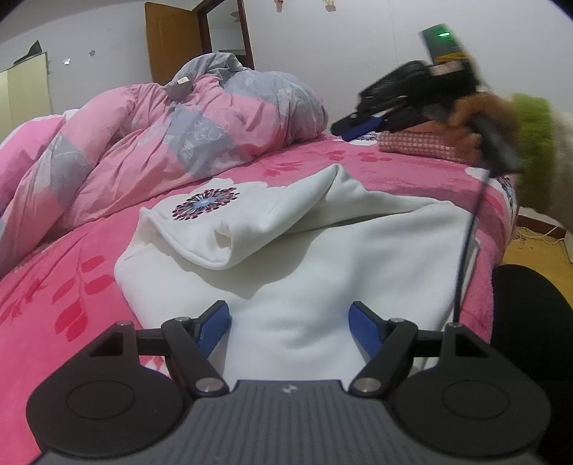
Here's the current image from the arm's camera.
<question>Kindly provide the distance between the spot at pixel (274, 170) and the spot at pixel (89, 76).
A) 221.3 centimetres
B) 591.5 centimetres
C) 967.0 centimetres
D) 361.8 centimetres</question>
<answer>A) 221.3 centimetres</answer>
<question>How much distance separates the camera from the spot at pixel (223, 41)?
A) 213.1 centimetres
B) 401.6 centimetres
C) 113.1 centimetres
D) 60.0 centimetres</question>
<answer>A) 213.1 centimetres</answer>
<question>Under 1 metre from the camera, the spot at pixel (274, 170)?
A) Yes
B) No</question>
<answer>A) Yes</answer>
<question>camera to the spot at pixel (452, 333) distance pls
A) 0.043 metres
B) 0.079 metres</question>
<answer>B) 0.079 metres</answer>
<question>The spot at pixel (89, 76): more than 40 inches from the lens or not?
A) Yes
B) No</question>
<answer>A) Yes</answer>
